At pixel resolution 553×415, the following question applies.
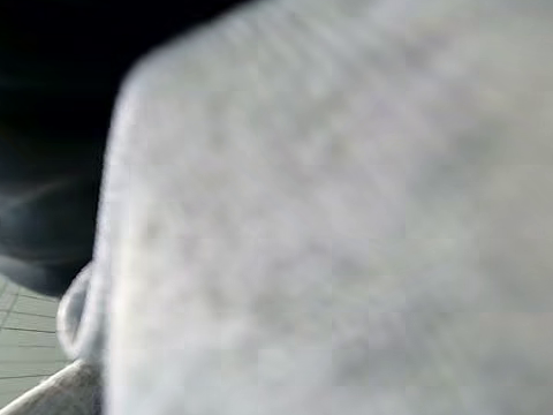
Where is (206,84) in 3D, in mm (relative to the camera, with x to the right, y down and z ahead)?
(-12, -20, 62)

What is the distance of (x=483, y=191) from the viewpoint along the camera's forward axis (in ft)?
0.15

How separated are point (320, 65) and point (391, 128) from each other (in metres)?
0.01

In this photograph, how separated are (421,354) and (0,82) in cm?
7.4

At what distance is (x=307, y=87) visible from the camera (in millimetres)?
57

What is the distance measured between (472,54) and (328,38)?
0.063ft

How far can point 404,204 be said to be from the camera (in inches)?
1.85

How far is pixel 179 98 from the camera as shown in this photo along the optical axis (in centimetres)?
6.3

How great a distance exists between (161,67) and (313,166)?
3.2 centimetres

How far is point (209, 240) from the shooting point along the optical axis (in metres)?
0.06

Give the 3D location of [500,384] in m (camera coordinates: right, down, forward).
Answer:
(0.023, 0.019, 0.039)

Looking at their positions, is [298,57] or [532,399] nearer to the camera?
[532,399]

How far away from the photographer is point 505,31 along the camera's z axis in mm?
49

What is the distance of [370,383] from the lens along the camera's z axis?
42 mm

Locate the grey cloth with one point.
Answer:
(372, 254)

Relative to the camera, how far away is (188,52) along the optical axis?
0.198 feet
